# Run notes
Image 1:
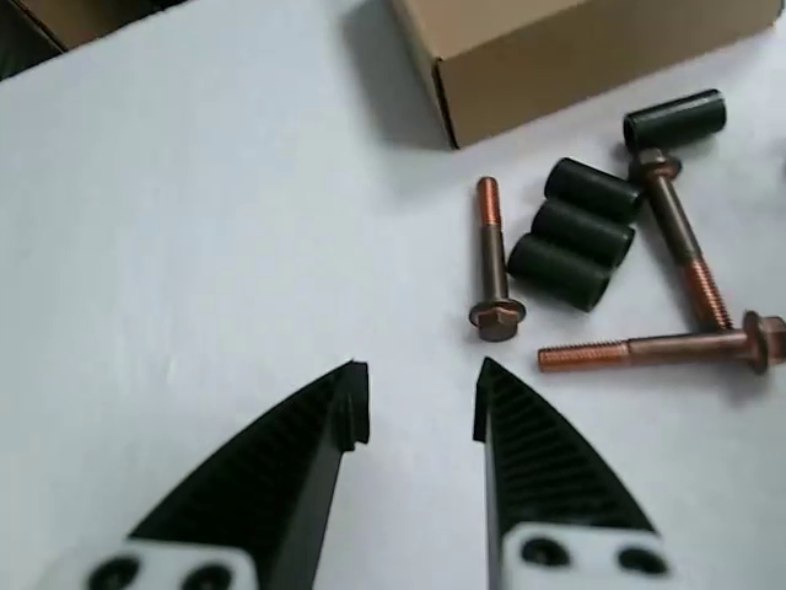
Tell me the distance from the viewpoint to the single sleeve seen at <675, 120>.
About 220 mm from the camera.
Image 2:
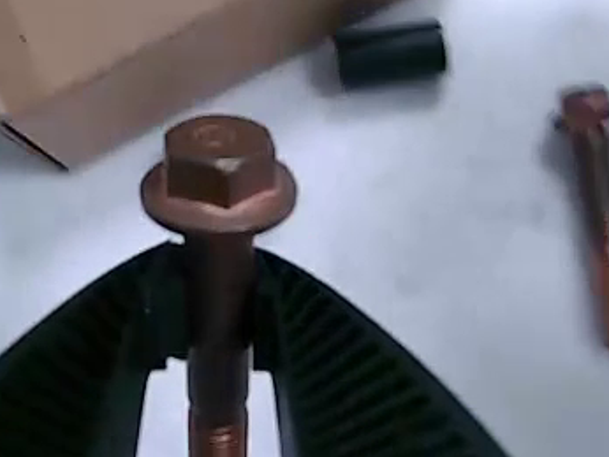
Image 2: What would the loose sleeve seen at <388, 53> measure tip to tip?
Roughly 36 mm at its longest.
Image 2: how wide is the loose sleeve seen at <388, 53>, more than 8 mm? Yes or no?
yes
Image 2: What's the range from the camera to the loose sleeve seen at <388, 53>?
Around 264 mm.
